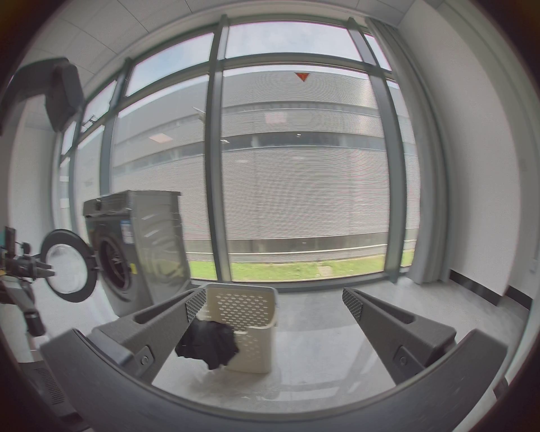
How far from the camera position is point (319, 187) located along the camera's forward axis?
1074 mm

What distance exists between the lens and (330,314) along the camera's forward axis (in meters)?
0.823

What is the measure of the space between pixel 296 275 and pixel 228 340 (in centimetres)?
88.1

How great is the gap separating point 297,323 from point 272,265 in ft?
1.668

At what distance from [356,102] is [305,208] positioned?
3.369 ft

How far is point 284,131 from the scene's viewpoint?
3.320ft

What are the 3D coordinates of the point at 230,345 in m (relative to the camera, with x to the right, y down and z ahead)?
(-0.138, 0.460, 0.399)

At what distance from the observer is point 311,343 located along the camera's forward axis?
61.5 cm

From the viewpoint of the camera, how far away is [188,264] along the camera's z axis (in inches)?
35.17

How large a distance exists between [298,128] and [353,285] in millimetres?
1362

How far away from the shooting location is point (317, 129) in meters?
1.002

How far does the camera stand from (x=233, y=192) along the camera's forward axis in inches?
43.24

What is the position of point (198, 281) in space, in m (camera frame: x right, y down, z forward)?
(-0.661, 0.616, 1.207)

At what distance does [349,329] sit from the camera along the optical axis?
0.665 meters

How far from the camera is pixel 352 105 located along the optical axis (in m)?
0.953

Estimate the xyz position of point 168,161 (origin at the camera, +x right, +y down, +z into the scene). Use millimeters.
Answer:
(-881, -465, 1076)

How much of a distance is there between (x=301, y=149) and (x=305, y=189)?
30.0 cm

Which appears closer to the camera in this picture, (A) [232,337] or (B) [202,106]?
(A) [232,337]

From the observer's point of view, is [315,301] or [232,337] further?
[315,301]

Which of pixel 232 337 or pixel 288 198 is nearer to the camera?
pixel 232 337

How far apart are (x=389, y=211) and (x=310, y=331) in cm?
116.0
